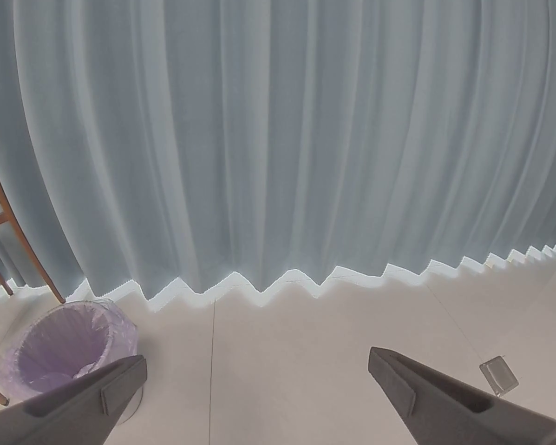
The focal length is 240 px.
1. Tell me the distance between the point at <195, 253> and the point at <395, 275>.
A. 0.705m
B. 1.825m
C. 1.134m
A.
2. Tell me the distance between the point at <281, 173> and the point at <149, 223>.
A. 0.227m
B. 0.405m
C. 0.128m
B.
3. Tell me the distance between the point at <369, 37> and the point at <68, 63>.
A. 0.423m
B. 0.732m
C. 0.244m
B.
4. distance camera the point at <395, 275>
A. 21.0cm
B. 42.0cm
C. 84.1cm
C.
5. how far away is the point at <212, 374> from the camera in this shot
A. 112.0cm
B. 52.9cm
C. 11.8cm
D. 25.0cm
B.
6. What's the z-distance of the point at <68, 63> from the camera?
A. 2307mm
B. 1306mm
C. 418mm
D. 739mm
C.
